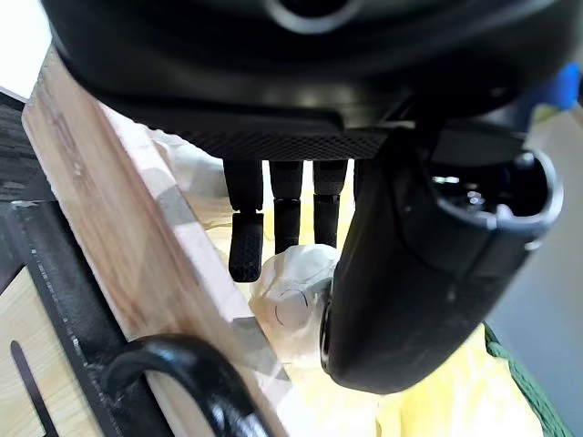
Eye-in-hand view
<question>whether the point at (130, 326) is farther from the viewer than the point at (355, 346)
True or false?</question>
<answer>true</answer>
<question>From where this photo was taken, how far away is the point at (349, 253) in cm? No need to be exact.</question>
<answer>7 cm</answer>
<question>The point at (130, 326) from the point at (326, 156), distance in cm? No need to be exact.</question>
<answer>11 cm</answer>
<question>Which of these is closer to the viewer: the point at (326, 156) or the point at (399, 298)?</question>
<answer>the point at (399, 298)</answer>
<question>What's the depth of the point at (150, 202) in this frame in cm? No need to be exact.</question>
<answer>10 cm</answer>
